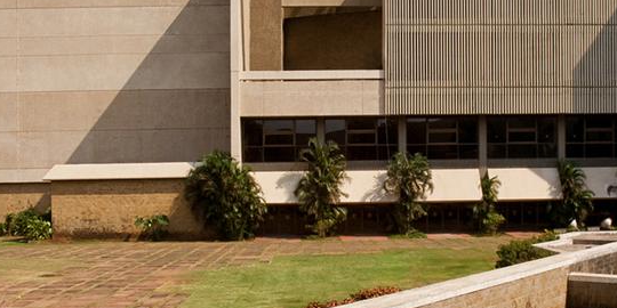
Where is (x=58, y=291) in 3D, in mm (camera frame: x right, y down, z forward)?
(-5133, 2823, 15635)

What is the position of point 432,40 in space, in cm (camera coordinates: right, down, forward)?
(493, -452, 2879)

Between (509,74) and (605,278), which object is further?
(509,74)

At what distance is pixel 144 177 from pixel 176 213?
184 cm

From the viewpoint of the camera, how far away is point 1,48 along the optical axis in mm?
31638

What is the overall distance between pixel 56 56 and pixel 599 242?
22788mm

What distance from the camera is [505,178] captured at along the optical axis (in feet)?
97.0

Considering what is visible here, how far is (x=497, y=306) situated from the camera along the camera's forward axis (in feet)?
39.8

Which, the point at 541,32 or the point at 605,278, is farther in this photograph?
the point at 541,32

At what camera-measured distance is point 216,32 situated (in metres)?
31.1

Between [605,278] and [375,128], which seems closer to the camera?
[605,278]

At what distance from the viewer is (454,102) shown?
29051 millimetres

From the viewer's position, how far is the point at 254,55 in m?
32.4

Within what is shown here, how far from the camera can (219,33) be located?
102 ft

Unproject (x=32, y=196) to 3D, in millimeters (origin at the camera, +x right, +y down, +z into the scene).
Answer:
(-11711, 1786, 32114)

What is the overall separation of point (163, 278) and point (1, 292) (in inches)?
134

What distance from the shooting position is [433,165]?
30.4 meters

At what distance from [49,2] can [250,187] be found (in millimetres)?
12240

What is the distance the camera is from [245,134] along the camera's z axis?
3041 cm

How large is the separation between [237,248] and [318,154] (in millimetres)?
5412

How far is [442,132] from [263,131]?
24.5ft
